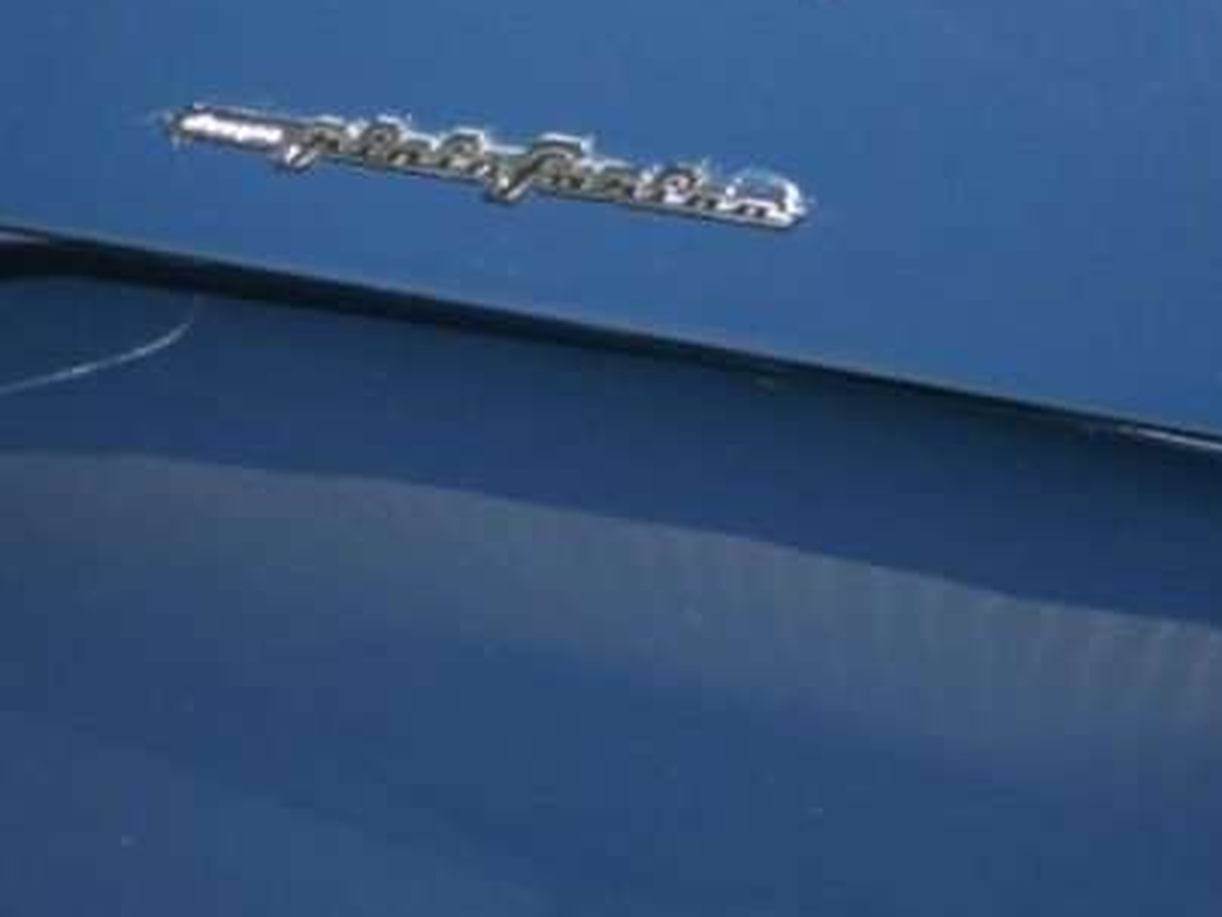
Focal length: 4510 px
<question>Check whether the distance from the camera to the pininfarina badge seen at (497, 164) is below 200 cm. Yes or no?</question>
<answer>yes</answer>
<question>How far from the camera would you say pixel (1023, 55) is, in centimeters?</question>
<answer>83.8 cm from the camera.</answer>
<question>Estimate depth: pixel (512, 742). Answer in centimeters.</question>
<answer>Looks like 93.7 cm.</answer>
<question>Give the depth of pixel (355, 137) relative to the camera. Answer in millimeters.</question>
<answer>Somewhere near 886 mm.</answer>
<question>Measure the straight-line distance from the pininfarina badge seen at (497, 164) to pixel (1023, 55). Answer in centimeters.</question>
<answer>Around 10.7 cm.</answer>
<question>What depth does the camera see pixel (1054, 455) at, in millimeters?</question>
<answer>Approximately 898 mm.</answer>
